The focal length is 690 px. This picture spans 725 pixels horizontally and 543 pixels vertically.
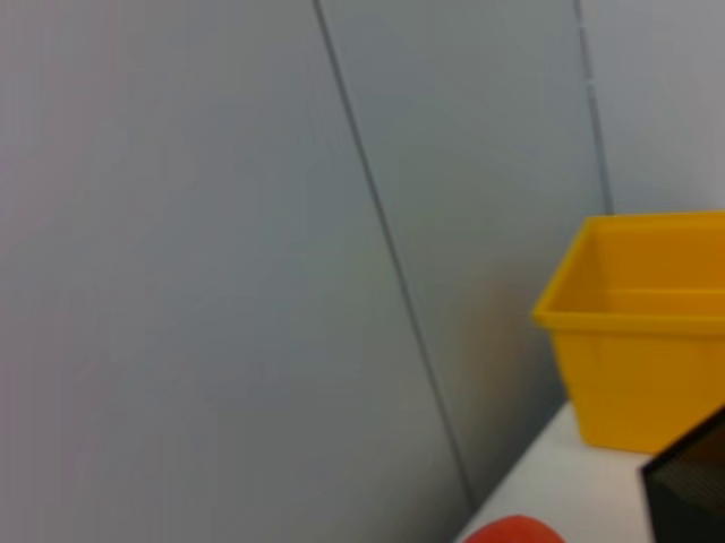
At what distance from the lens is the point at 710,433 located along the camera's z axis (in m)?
0.329

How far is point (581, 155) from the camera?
70.1 cm

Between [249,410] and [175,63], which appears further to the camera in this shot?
[249,410]

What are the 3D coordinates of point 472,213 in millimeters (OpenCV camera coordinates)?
(90, -46, 519)

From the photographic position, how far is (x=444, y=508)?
49.4cm

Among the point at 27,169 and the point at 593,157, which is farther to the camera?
the point at 593,157

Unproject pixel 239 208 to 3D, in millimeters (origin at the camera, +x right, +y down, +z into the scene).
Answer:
(-57, -33, 344)

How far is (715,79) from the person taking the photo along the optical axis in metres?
0.660

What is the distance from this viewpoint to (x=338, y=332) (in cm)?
40.3

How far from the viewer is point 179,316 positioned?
0.321 m

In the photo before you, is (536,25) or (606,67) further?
(606,67)

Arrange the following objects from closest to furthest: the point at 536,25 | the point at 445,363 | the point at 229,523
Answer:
the point at 229,523 < the point at 445,363 < the point at 536,25

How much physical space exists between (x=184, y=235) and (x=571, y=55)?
50.0 cm

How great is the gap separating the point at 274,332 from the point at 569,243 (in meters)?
0.396

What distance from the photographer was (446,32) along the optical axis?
489 millimetres

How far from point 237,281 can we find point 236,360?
4.0 cm

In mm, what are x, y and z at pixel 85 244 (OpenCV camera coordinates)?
(-110, -12, 284)

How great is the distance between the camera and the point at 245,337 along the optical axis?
1.150 ft

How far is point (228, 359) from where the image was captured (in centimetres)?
34.3

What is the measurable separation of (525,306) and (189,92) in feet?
1.190

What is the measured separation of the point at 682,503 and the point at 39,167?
0.294m

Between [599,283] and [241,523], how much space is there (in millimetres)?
318

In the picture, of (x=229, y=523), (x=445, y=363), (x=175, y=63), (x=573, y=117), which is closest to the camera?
(x=175, y=63)
